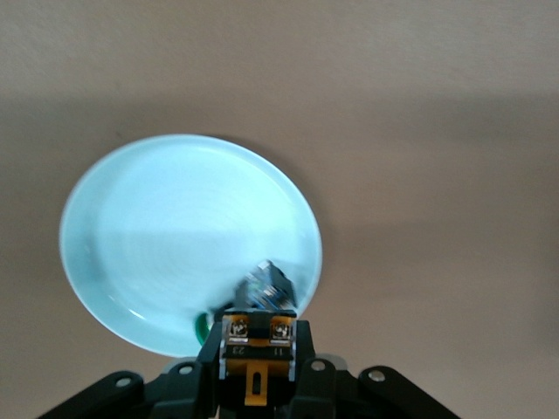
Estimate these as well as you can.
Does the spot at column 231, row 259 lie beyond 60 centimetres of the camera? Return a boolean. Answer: False
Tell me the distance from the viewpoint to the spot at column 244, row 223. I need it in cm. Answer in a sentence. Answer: The camera sees the spot at column 244, row 223 at a depth of 25.6 centimetres.
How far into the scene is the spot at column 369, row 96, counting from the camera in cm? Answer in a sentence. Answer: The picture puts the spot at column 369, row 96 at a depth of 22.9 centimetres.
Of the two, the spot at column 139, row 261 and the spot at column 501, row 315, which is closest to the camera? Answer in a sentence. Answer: Between the spot at column 139, row 261 and the spot at column 501, row 315, the one more in the foreground is the spot at column 139, row 261.
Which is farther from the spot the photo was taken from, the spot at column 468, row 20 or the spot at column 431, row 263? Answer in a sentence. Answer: Between the spot at column 468, row 20 and the spot at column 431, row 263, the one lying at greater depth is the spot at column 431, row 263.
